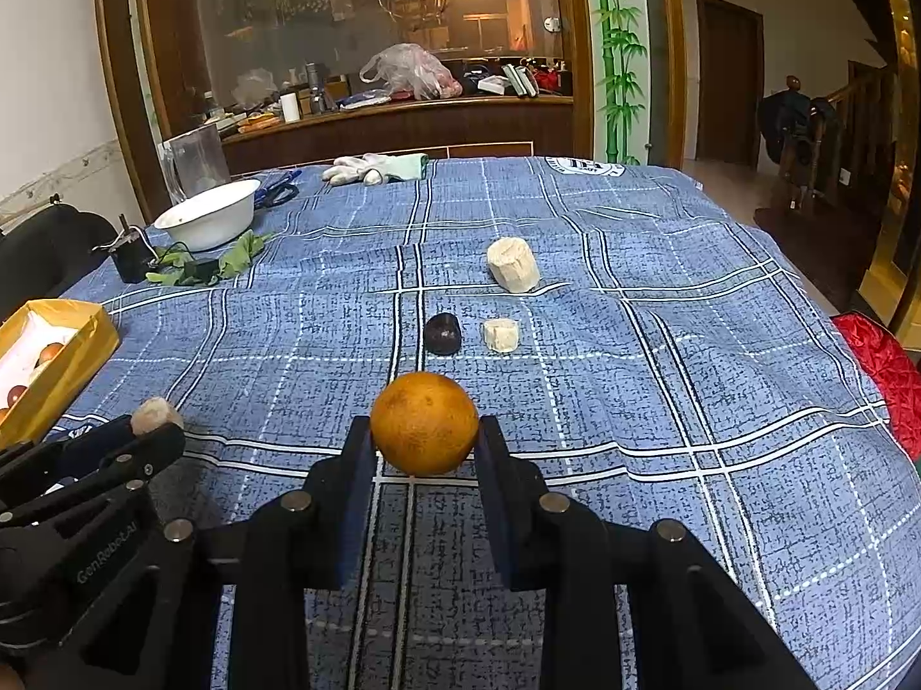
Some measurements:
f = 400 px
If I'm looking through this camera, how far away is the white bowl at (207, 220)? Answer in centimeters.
Close to 39.3 cm.

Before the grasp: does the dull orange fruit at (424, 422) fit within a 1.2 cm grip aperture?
No

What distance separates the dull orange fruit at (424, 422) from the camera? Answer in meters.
The camera is 0.105 m from the dull orange fruit at (424, 422).

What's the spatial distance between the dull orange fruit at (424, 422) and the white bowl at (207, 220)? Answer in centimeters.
The distance is about 40.7 cm.

